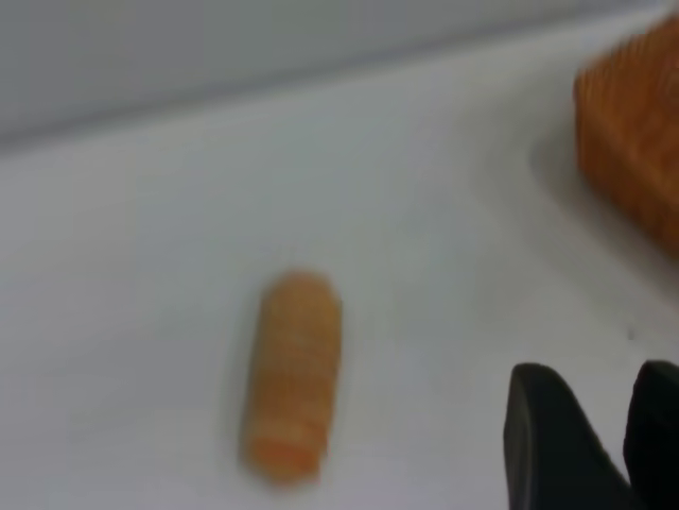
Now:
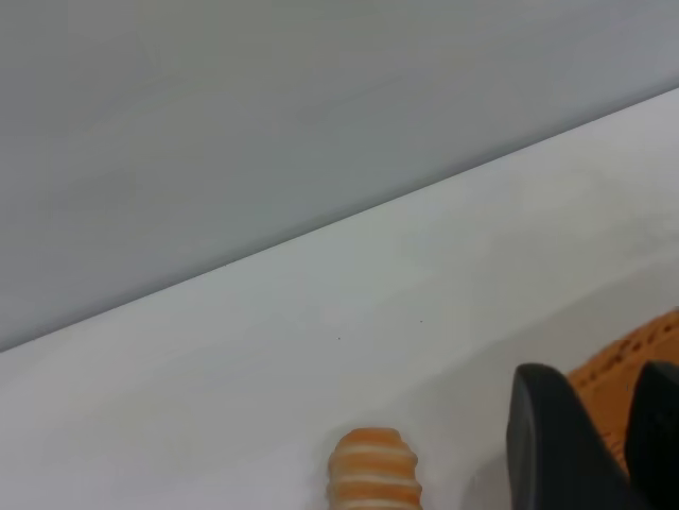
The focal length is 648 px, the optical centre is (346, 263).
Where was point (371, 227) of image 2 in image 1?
[333, 104]
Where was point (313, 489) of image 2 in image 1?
[244, 323]
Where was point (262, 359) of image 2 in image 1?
[210, 208]
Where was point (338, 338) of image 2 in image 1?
[286, 198]
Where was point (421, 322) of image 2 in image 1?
[368, 194]
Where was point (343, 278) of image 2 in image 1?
[298, 146]
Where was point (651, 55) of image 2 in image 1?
out of view
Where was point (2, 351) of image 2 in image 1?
out of view
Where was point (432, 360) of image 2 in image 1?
[372, 228]
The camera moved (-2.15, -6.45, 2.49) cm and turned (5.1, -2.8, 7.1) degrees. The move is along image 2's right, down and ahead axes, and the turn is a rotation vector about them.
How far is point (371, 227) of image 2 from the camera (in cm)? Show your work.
In image 1: (333, 104)
Lens distortion: small
With the camera's turn undone = (333, 104) rotated by (-5.1, 2.8, -7.1) degrees = (349, 165)
Disparity in y = 165 - 227 = -62 px
Pixels from centre = 165 - 263 = -98 px
Depth = (focal length * move down - pixels from centre * move ahead) / disparity = (648 * (-6.45) - (-98) * 2.49) / (-62) = (-4179.6 - (-244.02)) / (-62) = -3935.58 / (-62) = 63.5 cm
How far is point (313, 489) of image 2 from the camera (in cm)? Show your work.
In image 1: (244, 323)
Lens distortion: small
With the camera's turn undone = (244, 323) rotated by (-5.1, 2.8, -7.1) degrees = (287, 391)
Disparity in y = 391 - 489 = -98 px
Pixels from centre = 391 - 263 = 128 px
Depth = (focal length * move down - pixels from centre * move ahead) / disparity = (648 * (-6.45) - 128 * 2.49) / (-98) = (-4179.6 - 318.72) / (-98) = -4498.32 / (-98) = 45.9 cm
